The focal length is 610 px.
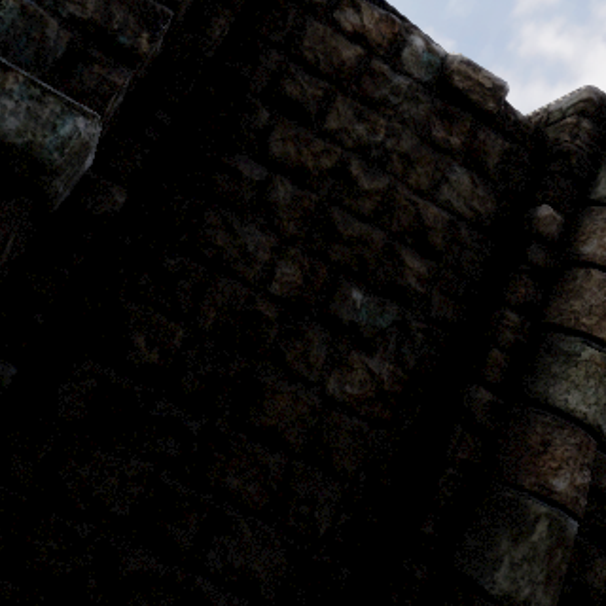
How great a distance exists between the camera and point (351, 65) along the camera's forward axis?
5.12m

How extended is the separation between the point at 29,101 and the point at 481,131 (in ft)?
13.9

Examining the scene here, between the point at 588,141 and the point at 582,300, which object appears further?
the point at 588,141

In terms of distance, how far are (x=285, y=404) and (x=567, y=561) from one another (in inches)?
83.8

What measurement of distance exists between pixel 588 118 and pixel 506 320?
6.89 ft

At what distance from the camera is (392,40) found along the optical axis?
5.33 m

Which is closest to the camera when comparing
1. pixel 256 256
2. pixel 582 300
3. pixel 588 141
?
pixel 256 256

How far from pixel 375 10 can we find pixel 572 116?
199 cm

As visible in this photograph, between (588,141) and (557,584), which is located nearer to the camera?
(557,584)

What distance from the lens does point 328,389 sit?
15.4 feet

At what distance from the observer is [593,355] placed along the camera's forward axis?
16.2 feet

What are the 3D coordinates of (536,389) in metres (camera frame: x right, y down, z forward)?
(1.67, 0.61, 4.90)

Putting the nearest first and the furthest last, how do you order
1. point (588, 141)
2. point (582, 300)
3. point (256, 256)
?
point (256, 256) < point (582, 300) < point (588, 141)

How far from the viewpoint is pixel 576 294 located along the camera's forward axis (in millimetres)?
5136

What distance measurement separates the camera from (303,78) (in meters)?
4.92

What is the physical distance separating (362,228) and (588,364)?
6.19ft

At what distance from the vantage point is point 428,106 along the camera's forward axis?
5.40 metres

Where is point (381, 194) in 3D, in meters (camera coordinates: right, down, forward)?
(0.62, -0.90, 5.10)

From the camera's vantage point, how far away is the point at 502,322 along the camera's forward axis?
508 cm

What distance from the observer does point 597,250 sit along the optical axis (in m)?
5.26

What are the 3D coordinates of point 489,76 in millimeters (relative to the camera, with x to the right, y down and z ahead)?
(1627, -2029, 5600)

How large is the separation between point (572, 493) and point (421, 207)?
91.4 inches
